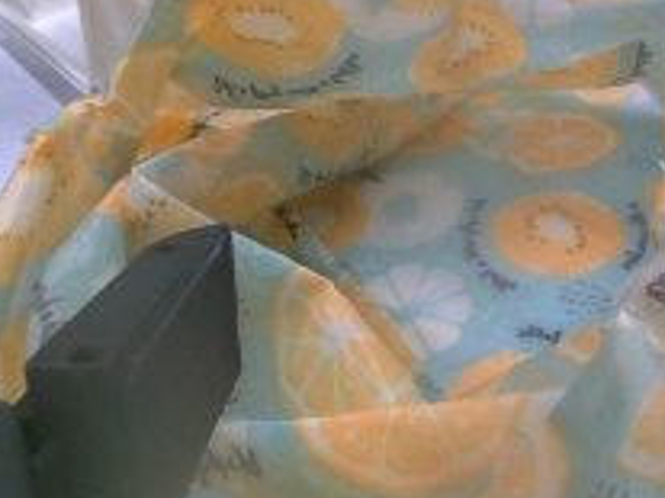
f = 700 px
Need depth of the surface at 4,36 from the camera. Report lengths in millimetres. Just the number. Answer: 535
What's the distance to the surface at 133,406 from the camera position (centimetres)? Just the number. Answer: 7
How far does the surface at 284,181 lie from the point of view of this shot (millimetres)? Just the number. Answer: 259
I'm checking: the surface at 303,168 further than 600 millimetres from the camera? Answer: nope
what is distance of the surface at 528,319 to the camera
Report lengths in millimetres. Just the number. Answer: 219
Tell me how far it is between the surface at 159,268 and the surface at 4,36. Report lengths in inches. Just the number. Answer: 20
